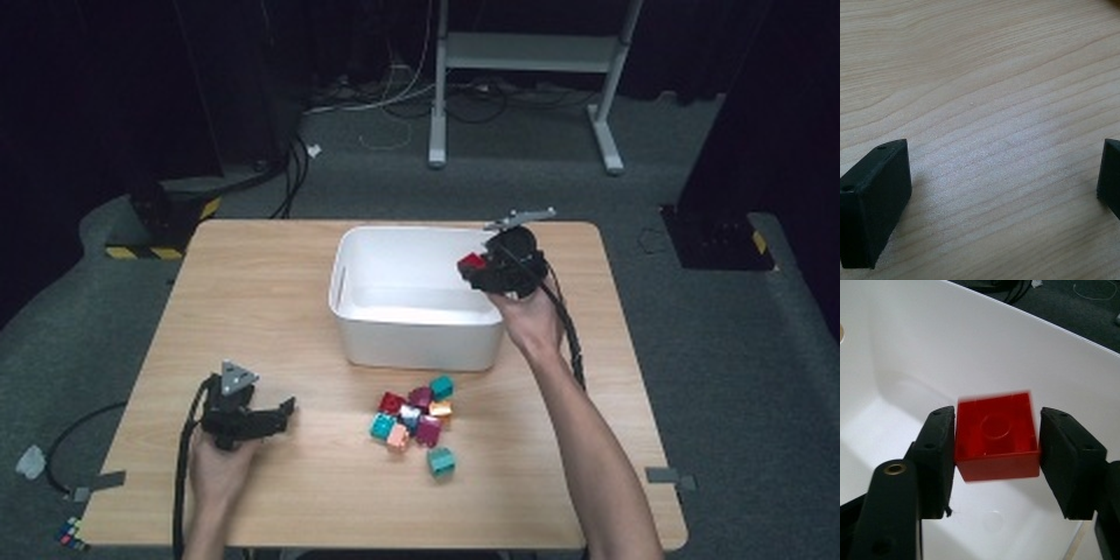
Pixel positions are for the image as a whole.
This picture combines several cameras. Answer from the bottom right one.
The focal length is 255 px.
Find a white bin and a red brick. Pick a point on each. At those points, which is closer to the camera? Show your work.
White bin: at (1104, 368), depth ≈ 14.5 cm
Red brick: at (998, 438), depth ≈ 9.9 cm
Depths: 9.9 < 14.5
Closer: red brick
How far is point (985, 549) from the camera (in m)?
0.221
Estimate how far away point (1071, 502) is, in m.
0.078
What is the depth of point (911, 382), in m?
0.307
